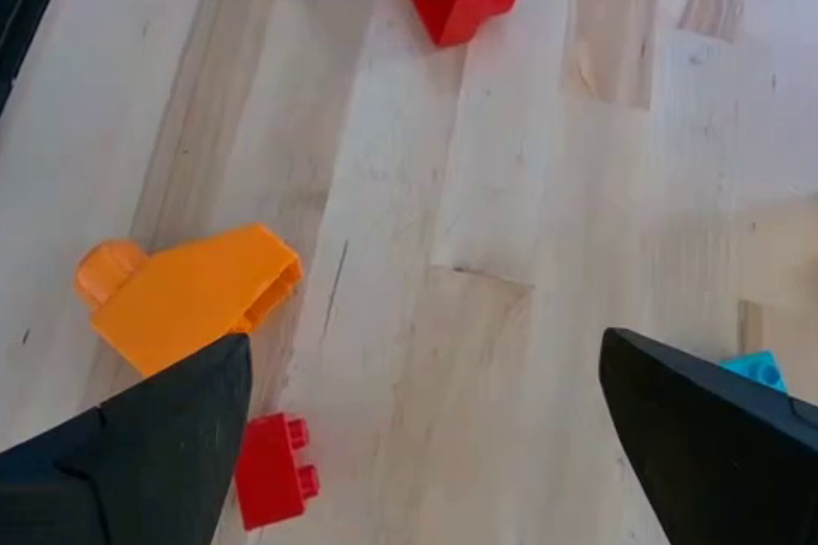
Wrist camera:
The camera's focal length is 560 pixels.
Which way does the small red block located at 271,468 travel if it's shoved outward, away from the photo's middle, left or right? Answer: Left.
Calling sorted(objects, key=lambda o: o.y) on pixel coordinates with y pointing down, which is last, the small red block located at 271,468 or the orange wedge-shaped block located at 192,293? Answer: The small red block.
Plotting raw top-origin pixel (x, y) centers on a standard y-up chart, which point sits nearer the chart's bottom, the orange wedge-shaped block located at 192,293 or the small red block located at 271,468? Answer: The orange wedge-shaped block.
